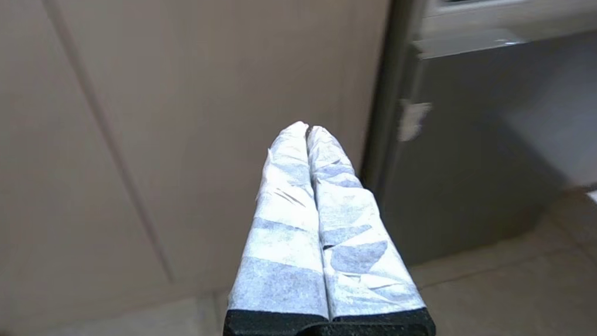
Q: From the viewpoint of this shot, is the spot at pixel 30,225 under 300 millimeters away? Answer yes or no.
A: No.
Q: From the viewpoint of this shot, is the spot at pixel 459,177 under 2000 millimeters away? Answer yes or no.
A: Yes.
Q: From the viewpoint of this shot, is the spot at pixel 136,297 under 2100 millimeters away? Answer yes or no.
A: Yes.
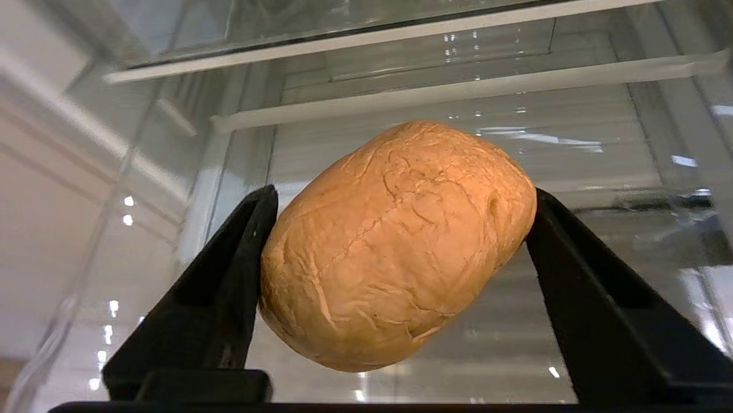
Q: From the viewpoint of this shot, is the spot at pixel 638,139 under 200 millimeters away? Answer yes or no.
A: No.
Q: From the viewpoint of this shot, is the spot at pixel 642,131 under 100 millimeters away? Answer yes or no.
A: No.
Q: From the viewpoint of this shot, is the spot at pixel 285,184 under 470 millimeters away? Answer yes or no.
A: Yes.
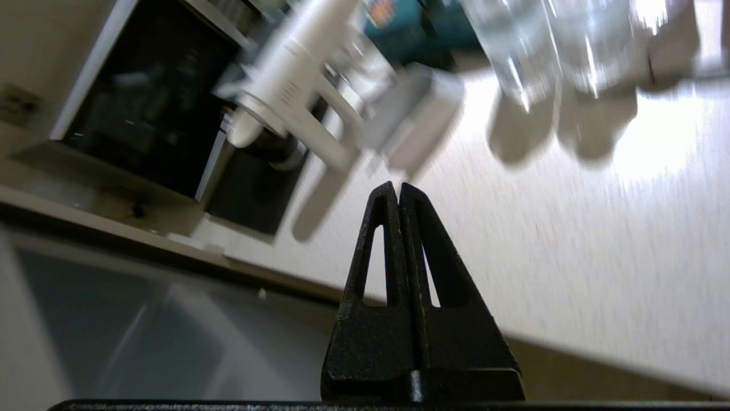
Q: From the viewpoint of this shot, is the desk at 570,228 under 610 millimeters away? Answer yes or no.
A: Yes.
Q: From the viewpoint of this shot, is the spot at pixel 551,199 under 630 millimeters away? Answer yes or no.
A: Yes.
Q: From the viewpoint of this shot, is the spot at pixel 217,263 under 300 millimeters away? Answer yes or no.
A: No.
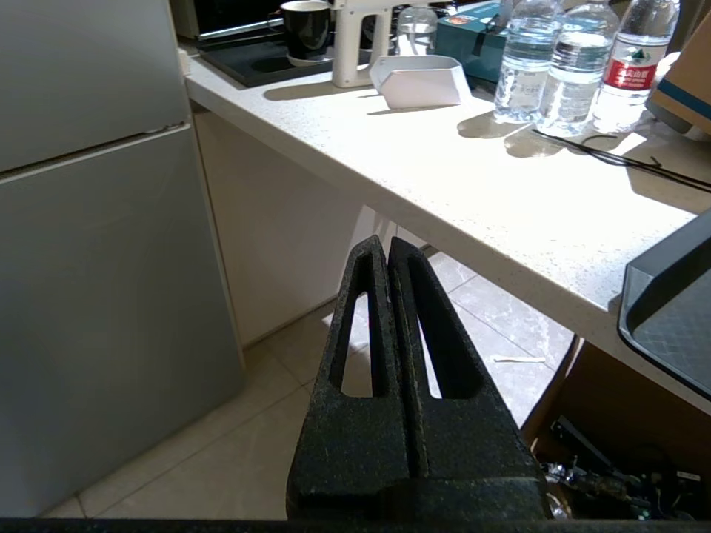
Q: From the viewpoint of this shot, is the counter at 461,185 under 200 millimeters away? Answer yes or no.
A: No.
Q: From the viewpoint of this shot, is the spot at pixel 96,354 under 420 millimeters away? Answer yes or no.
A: No.
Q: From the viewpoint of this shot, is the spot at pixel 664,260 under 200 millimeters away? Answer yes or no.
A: No.
